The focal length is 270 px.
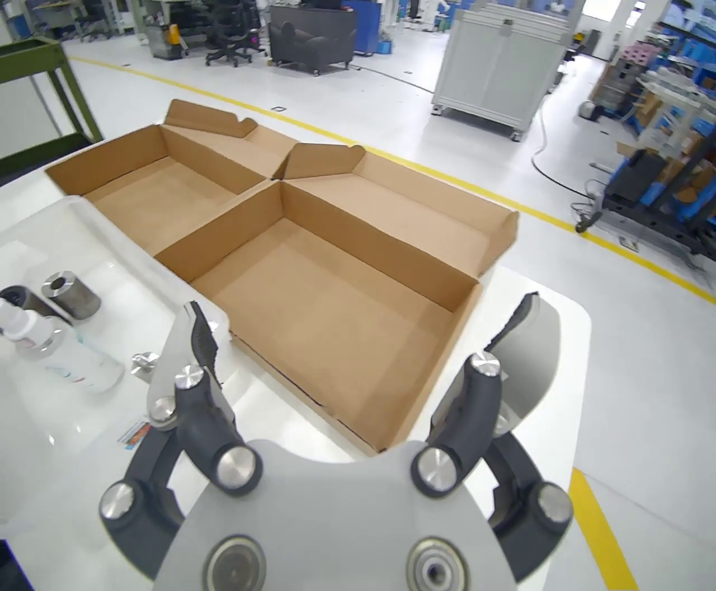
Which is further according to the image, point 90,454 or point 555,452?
point 555,452

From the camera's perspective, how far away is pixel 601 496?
2.360 ft

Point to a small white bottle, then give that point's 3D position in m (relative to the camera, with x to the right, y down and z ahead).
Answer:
(56, 352), at (-0.244, 0.056, 0.209)

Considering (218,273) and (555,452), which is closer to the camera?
(555,452)

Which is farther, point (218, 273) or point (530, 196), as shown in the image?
point (530, 196)

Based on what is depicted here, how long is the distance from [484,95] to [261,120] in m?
2.081

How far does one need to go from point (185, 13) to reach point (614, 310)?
18.271 ft

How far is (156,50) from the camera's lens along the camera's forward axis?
3524mm

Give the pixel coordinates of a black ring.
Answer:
(16, 297)

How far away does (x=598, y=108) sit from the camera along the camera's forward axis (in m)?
2.942

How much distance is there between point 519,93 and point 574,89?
3.026 metres

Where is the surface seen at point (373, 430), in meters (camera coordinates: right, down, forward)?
(0.025, 0.145, 0.265)

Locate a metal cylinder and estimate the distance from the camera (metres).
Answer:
(70, 297), 0.292 metres

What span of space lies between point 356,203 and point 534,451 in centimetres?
37.9

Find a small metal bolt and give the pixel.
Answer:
(142, 364)

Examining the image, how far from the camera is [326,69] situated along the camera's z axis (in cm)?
353.6

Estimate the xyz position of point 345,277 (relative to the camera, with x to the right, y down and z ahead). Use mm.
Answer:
(-5, -11, 384)

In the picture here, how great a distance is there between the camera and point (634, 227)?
1.645m

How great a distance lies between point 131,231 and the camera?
1.346 feet

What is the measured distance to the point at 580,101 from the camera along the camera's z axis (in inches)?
138.66

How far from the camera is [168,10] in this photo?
3218 millimetres
